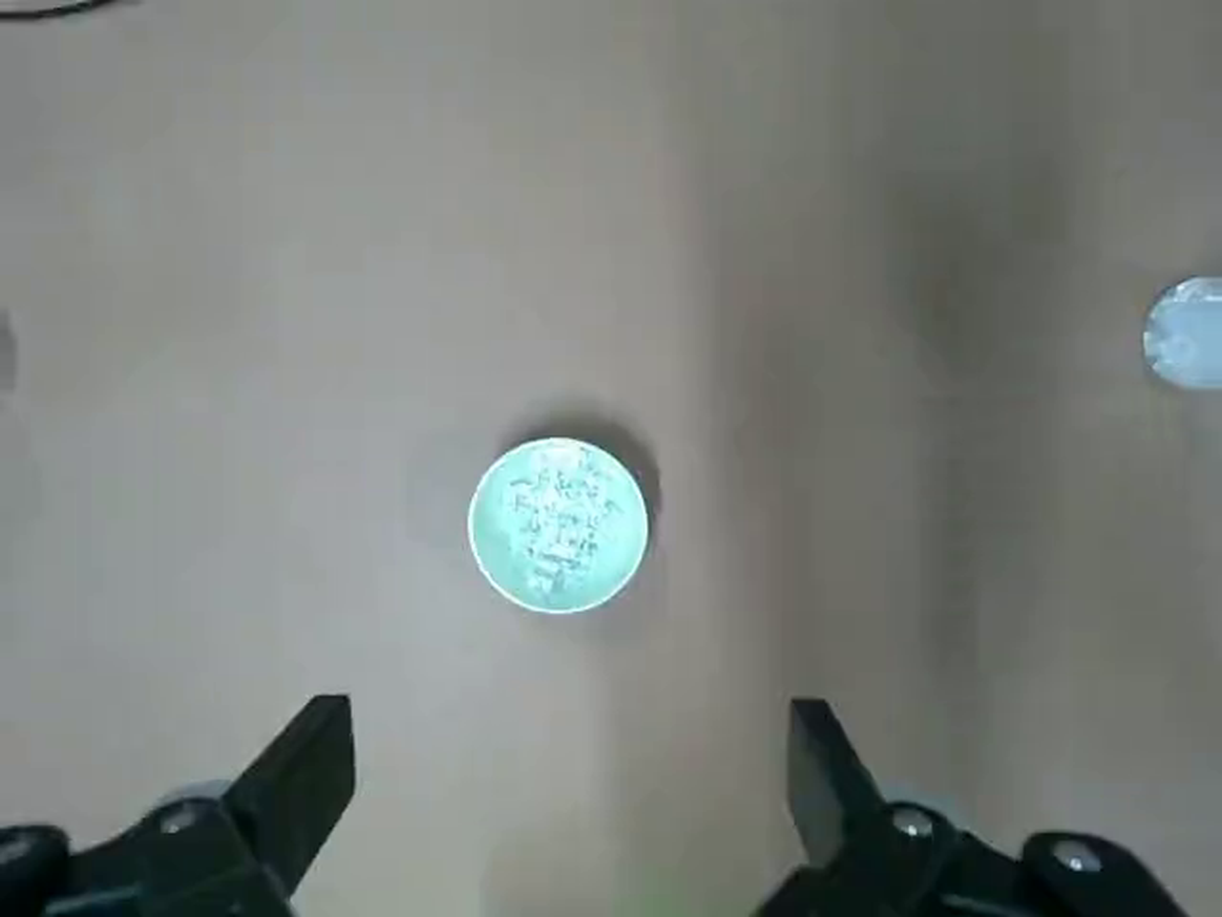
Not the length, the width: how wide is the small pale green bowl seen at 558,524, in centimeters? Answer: 13.7 cm
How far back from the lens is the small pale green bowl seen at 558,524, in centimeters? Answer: 59.4 cm
